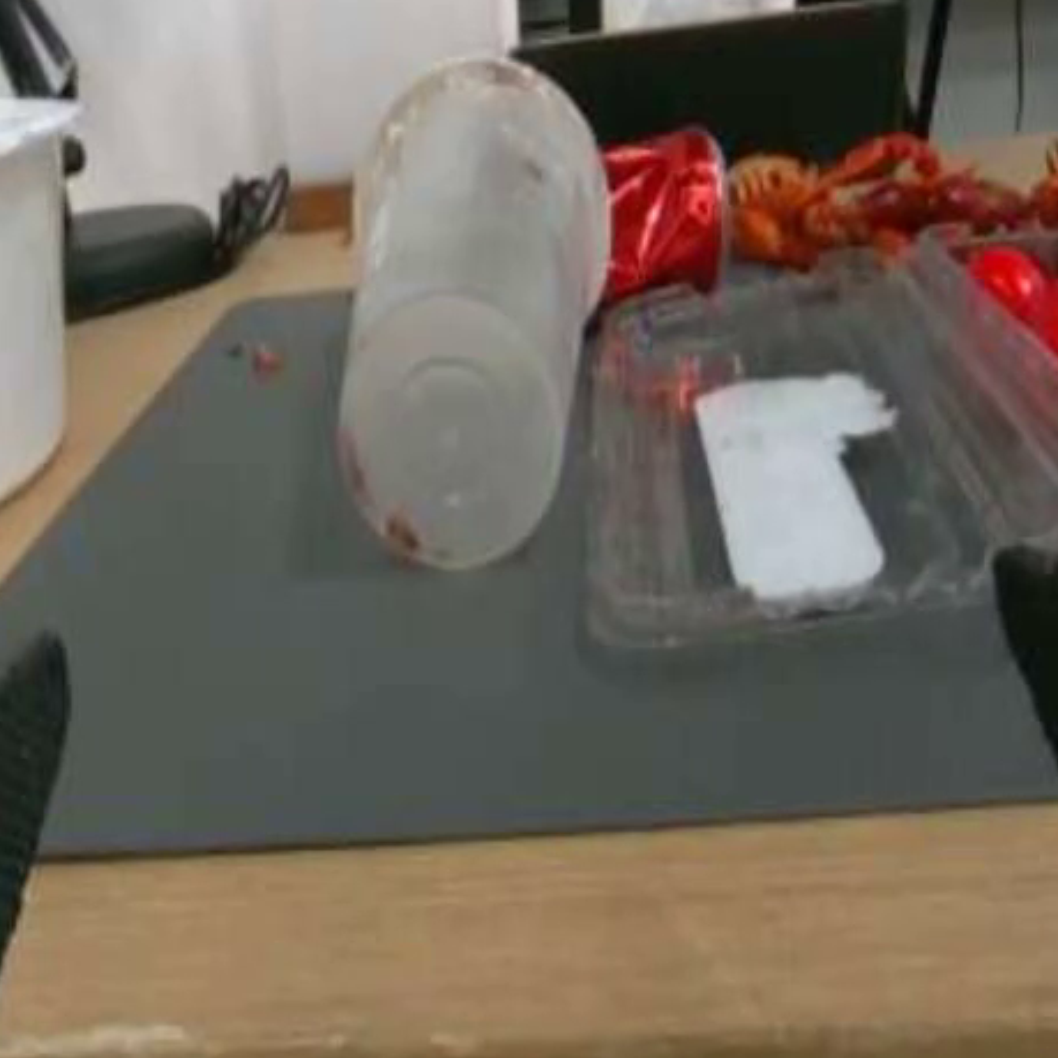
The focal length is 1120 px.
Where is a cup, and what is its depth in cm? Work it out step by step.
Location: (480, 187)
Edges: (457, 568), (494, 60)
Size in pixels = √((494 − 457)² + (568 − 60)²) = 509 px
Actual size ≈ 14.3 cm
Distance from the camera = focal length × actual size ÷ size in pixels = 1120 × 14.3 ÷ 509 = 31.5 cm
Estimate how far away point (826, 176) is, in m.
0.504
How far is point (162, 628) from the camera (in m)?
0.298
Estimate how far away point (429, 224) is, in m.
0.304
